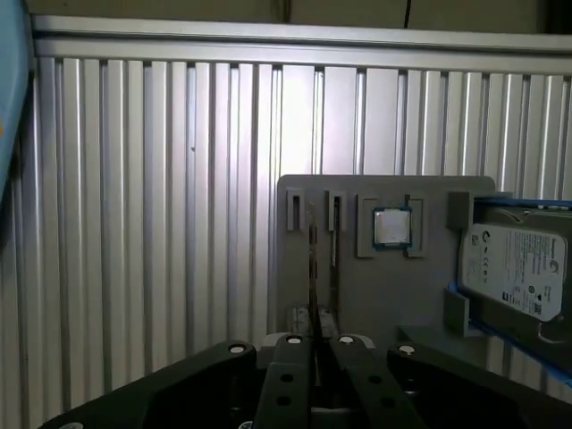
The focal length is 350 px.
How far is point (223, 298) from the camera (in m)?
0.335
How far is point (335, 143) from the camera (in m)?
0.327
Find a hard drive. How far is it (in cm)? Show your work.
Pixel: (515, 279)
Opposite edges: (515, 199), (515, 343)
Size in pixels = 343 − 199 = 144 px
True size ≈ 10.4 cm
Depth = focal length × true size / size in pixels = 350 × 10.4 / 144 = 25.3 cm
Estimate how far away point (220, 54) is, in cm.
31.7
